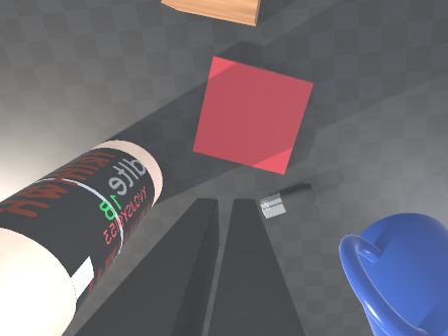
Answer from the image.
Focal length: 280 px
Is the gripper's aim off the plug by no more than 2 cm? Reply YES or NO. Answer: NO
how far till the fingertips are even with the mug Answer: 3.2 cm
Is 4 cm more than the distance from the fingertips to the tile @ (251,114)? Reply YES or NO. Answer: NO
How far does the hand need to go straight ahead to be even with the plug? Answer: 9.1 cm
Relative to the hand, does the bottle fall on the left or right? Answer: left
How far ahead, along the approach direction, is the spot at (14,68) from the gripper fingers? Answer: 10.4 cm
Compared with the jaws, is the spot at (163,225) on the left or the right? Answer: left
